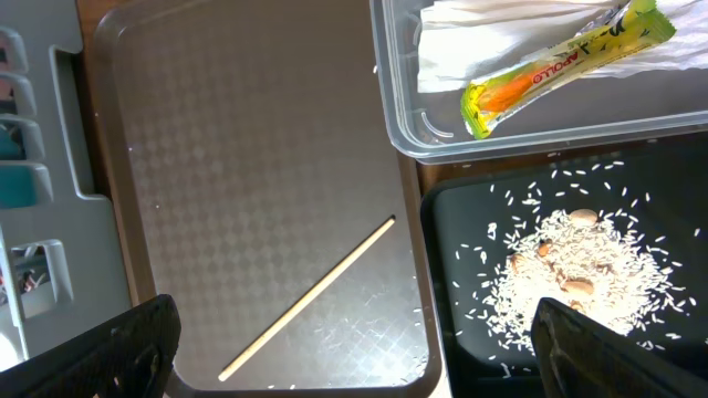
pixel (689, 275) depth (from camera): 255 millimeters
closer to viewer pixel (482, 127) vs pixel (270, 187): pixel (482, 127)
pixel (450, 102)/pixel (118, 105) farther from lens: pixel (118, 105)
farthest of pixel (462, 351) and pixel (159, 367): pixel (462, 351)
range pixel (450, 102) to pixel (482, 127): 34 millimeters
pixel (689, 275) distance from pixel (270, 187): 331 millimeters
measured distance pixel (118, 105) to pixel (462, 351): 401 millimeters
